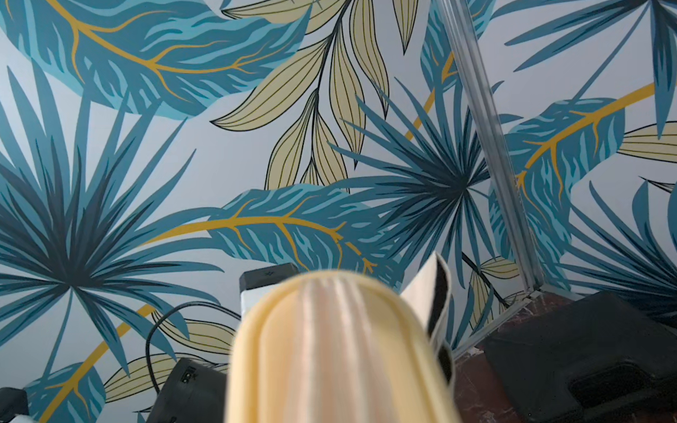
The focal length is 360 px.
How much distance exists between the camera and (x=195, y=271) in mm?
602

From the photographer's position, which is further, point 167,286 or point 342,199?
point 342,199

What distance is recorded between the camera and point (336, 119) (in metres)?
0.653

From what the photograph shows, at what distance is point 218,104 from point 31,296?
0.379m

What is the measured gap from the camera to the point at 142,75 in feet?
1.804

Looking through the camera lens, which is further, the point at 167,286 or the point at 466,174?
the point at 466,174

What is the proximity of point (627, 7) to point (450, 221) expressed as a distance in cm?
40.9

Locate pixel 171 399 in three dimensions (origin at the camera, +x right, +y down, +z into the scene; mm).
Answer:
(-101, 107, 215)

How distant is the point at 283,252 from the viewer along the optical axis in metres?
0.647

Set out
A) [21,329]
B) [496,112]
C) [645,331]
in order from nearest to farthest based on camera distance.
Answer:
1. [645,331]
2. [21,329]
3. [496,112]

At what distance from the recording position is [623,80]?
507mm

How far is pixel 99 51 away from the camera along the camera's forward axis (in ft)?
1.739

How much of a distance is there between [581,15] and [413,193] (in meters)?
0.354

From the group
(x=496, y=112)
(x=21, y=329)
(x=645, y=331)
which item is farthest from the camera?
(x=496, y=112)

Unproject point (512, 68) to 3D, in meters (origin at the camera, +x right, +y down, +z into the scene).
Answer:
(0.305, -0.231, 0.654)

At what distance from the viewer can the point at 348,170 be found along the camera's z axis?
2.202 ft

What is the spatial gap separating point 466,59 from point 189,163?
526 millimetres

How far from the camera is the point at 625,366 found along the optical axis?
0.476 meters

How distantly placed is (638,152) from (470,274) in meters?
0.368

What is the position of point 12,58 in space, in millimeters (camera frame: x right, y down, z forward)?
(-424, -183, 500)

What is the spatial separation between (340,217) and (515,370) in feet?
1.215

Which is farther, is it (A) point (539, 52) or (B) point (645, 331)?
(A) point (539, 52)

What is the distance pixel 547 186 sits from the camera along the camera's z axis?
2.288 feet
